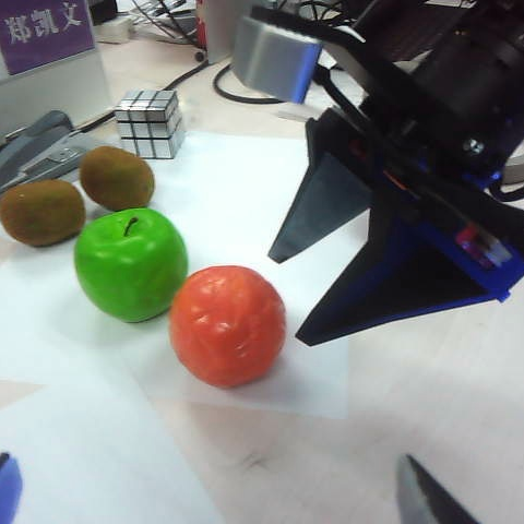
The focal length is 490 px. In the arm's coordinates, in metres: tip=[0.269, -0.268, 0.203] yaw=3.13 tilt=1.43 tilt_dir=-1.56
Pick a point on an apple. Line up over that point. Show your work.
Apple: at (130, 255)
Where the gripper would land: below the image
Error right in the image ≈ -0.087 m
Error up in the image ≈ 0.213 m
Image right, in the arm's axes = (cos(yaw), sin(yaw)) = (cos(3.13), sin(3.13)) = (-1.000, 0.012)
Image up, in the arm's axes = (-sin(yaw), cos(yaw)) = (-0.012, -1.000)
Move = error right * image right + error up * image up = -0.087 * (-1.000, 0.012) + 0.213 * (-0.012, -1.000) = (0.084, -0.214) m
New position = tip + move = (0.269, -0.268) + (0.084, -0.214) = (0.353, -0.482) m
Length of the move = sqrt(0.084^2 + (-0.214)^2) = 0.230 m
Lined up already (within 0.02 m)? 0.230 >= 0.02, so no
